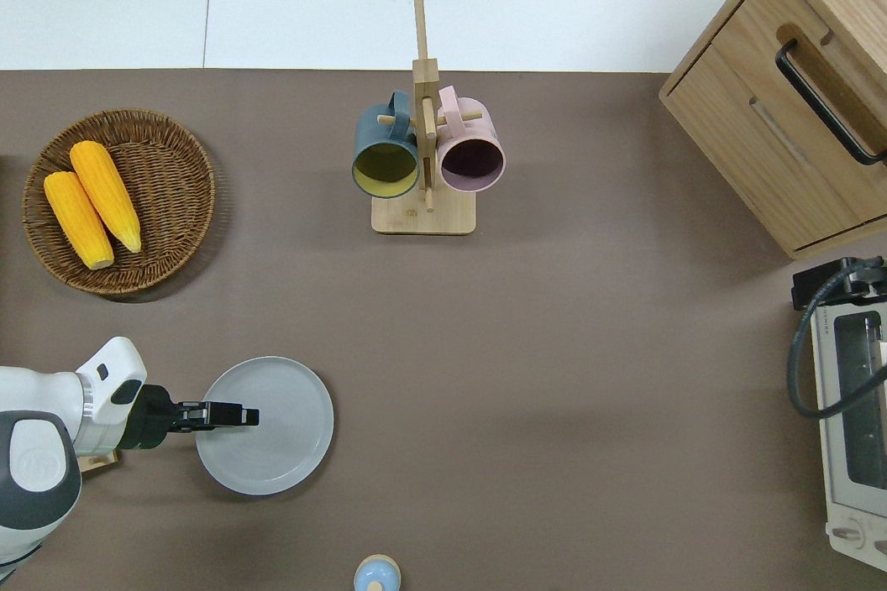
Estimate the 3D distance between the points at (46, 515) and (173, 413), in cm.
18.3
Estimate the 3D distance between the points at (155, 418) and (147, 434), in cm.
1.9
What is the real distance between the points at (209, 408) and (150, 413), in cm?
6.1
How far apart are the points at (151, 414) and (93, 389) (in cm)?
7.0
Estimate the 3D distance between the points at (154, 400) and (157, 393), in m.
0.013
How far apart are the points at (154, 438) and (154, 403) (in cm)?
4.1
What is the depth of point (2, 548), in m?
0.496
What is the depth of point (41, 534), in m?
0.511
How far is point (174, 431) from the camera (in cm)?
71.8
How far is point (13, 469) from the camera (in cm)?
49.2
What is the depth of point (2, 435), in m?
0.503
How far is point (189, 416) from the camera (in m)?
0.687
